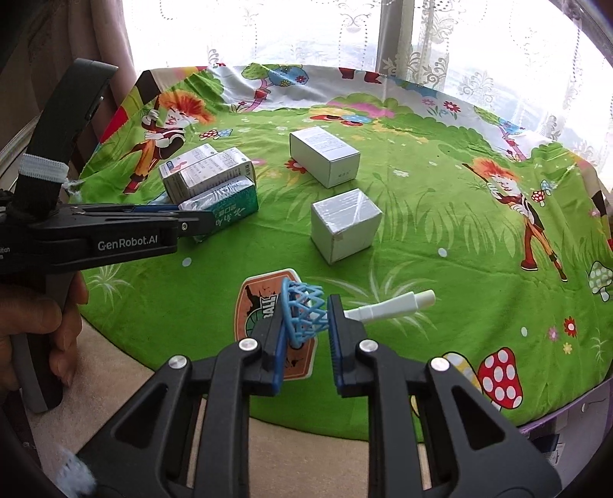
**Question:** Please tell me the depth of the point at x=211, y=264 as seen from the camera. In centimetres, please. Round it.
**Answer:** 18

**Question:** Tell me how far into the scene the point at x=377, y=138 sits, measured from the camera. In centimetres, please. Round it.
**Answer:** 34

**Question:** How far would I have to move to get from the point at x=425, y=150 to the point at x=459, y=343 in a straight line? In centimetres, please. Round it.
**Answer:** 30

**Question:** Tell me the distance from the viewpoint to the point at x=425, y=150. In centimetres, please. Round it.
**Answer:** 33

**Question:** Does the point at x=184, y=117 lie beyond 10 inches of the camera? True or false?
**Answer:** True

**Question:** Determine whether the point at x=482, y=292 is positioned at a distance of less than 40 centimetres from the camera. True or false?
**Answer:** True

